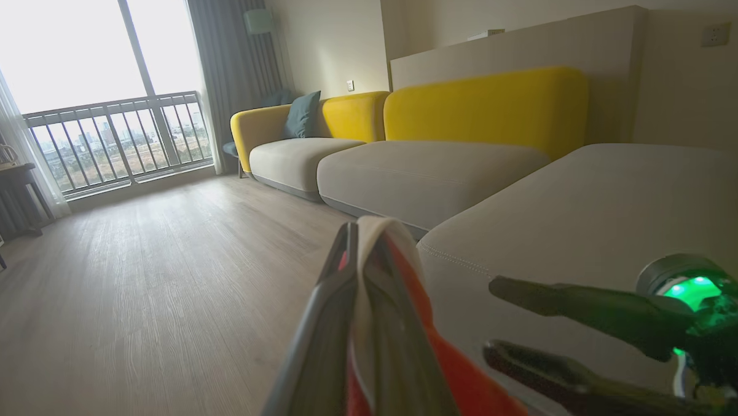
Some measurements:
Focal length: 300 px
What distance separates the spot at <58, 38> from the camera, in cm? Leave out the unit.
260.6

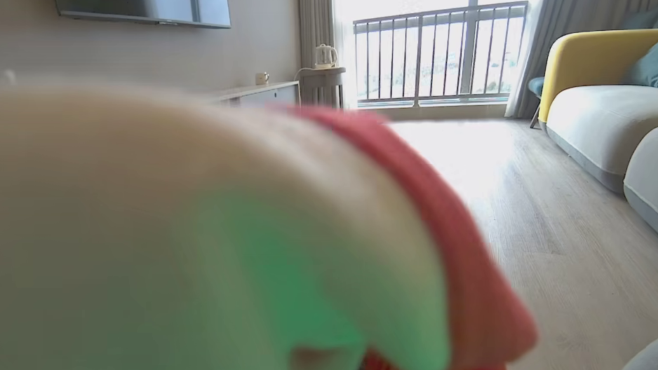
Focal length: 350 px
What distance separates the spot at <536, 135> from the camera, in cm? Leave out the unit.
267.8

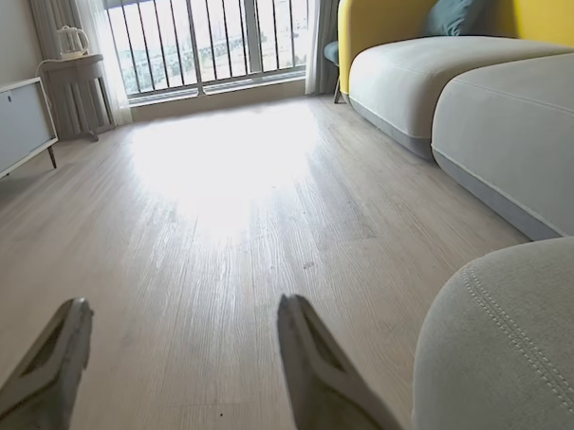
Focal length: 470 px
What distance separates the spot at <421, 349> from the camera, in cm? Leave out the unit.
54.5

